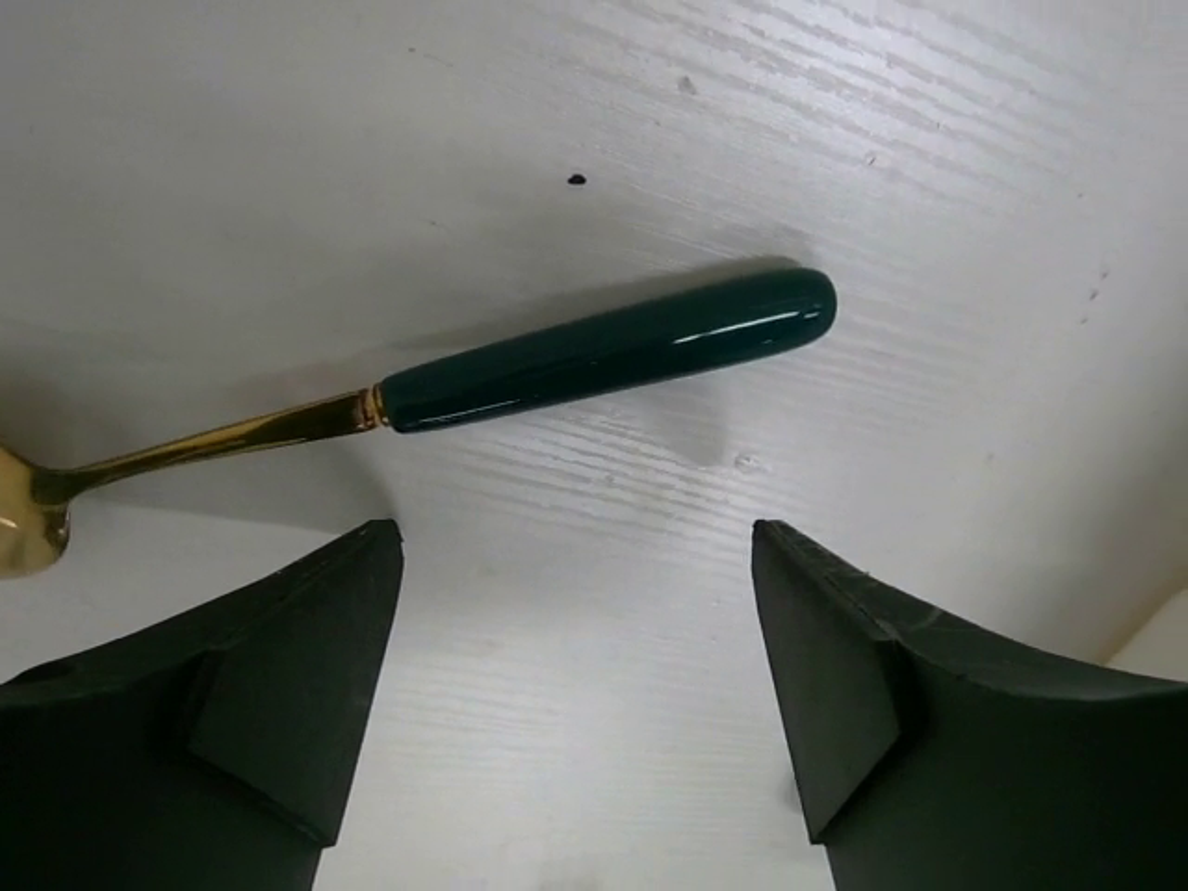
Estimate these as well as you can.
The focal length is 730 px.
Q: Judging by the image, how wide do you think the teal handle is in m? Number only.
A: 0.014
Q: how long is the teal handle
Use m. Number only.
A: 0.083
